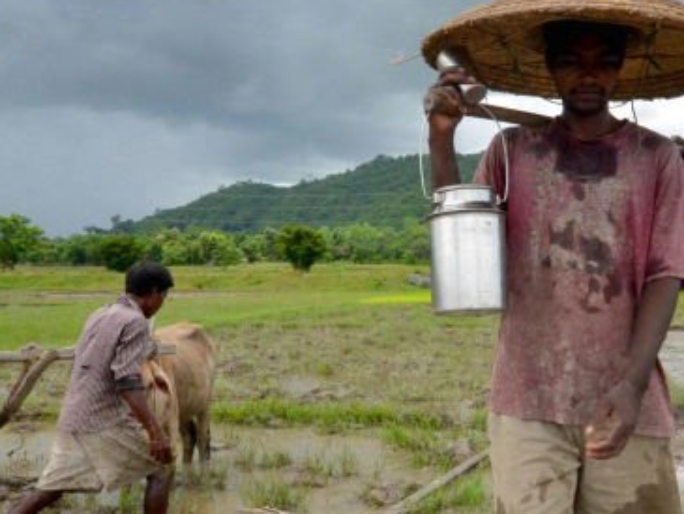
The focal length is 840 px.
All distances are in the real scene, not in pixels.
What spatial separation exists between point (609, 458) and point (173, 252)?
7127cm

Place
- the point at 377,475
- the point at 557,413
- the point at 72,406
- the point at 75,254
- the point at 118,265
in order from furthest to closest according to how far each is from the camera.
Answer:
the point at 75,254 > the point at 118,265 > the point at 377,475 > the point at 72,406 > the point at 557,413

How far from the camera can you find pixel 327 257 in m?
67.5

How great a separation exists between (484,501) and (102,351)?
8.46ft

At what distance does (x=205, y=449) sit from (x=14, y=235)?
60840mm

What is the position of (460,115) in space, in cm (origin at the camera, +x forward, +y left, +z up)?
(253, -37, 42)

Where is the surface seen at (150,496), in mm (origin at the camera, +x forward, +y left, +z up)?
(5510, 1068, -1441)

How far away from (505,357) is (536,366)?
0.38 feet

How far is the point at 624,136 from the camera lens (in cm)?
240

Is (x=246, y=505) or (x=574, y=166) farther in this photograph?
(x=246, y=505)

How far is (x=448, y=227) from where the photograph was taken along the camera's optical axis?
90.9 inches

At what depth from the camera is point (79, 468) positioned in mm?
5486

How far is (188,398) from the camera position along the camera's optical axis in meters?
7.23

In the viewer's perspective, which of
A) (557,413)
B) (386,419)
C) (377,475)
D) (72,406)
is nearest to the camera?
(557,413)

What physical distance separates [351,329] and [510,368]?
58.1 feet

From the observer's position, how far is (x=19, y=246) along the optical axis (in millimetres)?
66236

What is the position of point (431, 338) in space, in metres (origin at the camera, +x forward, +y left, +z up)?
(17.98, -2.01, -1.75)

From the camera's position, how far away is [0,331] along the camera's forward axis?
64.5 feet

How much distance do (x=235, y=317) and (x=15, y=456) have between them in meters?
15.2

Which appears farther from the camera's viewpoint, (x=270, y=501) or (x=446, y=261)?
(x=270, y=501)

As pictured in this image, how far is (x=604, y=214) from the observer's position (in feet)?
7.64

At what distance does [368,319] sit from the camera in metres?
22.4

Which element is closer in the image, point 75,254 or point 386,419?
point 386,419
